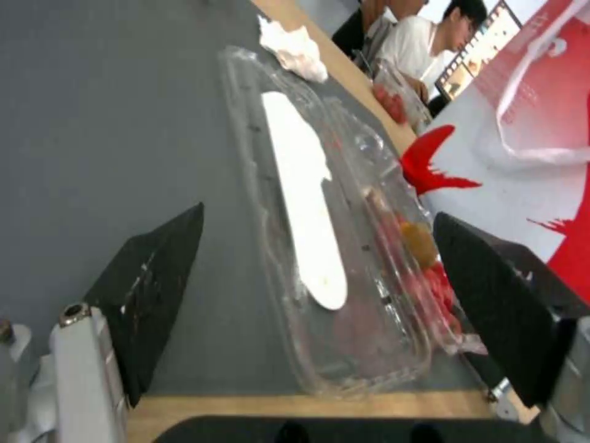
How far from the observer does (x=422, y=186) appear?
441 millimetres

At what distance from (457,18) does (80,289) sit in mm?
2356

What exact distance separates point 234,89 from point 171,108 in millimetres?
71

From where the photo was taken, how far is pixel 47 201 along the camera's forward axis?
10.2cm

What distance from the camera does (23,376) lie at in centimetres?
6.4

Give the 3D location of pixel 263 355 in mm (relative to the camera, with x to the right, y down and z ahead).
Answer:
(-13, 43, 130)

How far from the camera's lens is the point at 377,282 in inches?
8.82

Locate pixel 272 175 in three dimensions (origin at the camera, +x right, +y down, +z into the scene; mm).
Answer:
(-14, -25, 205)

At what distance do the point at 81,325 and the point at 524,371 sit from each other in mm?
114

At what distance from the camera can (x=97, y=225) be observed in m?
0.109

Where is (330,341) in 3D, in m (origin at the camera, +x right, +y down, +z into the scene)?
(0.020, 0.047, 0.161)

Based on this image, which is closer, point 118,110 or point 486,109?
point 118,110

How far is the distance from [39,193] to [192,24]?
181 millimetres

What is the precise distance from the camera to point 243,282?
0.141 m

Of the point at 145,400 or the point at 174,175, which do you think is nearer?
the point at 145,400

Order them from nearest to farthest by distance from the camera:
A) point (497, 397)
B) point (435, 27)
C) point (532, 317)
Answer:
point (532, 317)
point (497, 397)
point (435, 27)

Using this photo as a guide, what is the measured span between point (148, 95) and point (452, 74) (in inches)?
62.87

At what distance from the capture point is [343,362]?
0.521 ft

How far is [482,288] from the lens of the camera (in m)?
0.097

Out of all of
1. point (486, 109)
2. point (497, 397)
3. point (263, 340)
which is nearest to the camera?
point (263, 340)

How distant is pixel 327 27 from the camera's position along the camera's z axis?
3.107 metres

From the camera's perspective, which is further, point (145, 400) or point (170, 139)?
point (170, 139)

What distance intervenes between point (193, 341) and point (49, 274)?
48mm
